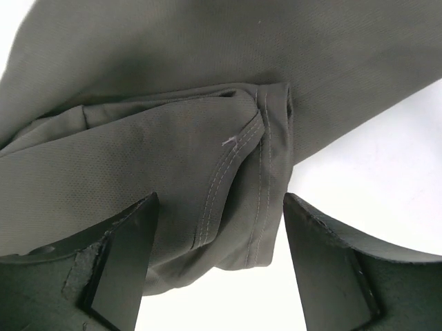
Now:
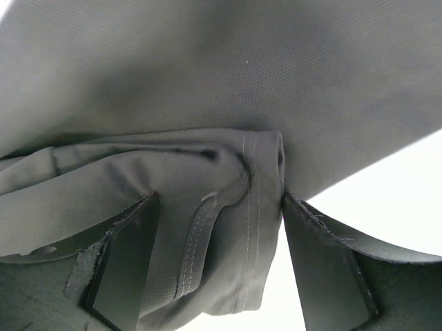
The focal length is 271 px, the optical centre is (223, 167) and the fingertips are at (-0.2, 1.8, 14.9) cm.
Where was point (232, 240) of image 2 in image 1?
[245, 190]
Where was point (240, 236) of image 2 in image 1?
[253, 186]
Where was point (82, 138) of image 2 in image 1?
[109, 99]
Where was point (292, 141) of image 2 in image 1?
[300, 95]
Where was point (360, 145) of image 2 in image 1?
[362, 96]
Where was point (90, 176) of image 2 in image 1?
[115, 130]
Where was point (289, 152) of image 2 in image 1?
[297, 106]
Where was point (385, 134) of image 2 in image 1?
[384, 85]
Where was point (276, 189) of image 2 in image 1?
[286, 139]
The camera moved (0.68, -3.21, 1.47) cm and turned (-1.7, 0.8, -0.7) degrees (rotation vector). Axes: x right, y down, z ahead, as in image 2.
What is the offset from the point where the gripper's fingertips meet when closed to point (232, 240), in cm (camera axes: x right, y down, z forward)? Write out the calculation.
Same point in image 1: (245, 190)
Lens distortion: small
Corrected for the turn = (245, 190) rotated by (1.7, -0.8, 0.7) degrees = (241, 182)
Disparity in y = 182 - 240 = -58 px
Pixels from centre = 182 - 167 = 15 px
Depth = (focal length * move down - pixels from centre * move ahead) / disparity = (271 * (-3.21) - 15 * 1.47) / (-58) = (-869.91 - 22.05) / (-58) = -891.96 / (-58) = 15.4 cm
Right of the camera = (x - centre x) * depth / focal length = (232 - 223) * 15.4 / 271 = 0.5 cm
Down from the camera = (y - centre y) * depth / focal length = (240 - 167) * 15.4 / 271 = 4.1 cm
From the fingertips = (right, down, depth) - fingertips = (0.5, 4.1, 15.4) - (-0.2, 1.8, 14.9) = (0.7, 2.3, 0.5) cm
Between the fingers? no
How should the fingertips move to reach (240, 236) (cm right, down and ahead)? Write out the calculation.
Same point in image 1: (253, 186)
Lens distortion: small
Corrected for the turn = (253, 186) rotated by (1.7, -0.8, 0.7) degrees = (249, 178)
Disparity in y = 178 - 236 = -58 px
Pixels from centre = 178 - 167 = 11 px
Depth = (focal length * move down - pixels from centre * move ahead) / disparity = (271 * (-3.21) - 11 * 1.47) / (-58) = (-869.91 - 16.17) / (-58) = -886.08 / (-58) = 15.3 cm
Right of the camera = (x - centre x) * depth / focal length = (240 - 223) * 15.3 / 271 = 1.0 cm
Down from the camera = (y - centre y) * depth / focal length = (236 - 167) * 15.3 / 271 = 3.9 cm
From the fingertips = (right, down, depth) - fingertips = (1.0, 3.9, 15.3) - (-0.2, 1.8, 14.9) = (1.2, 2.1, 0.4) cm
Between the fingers? maybe
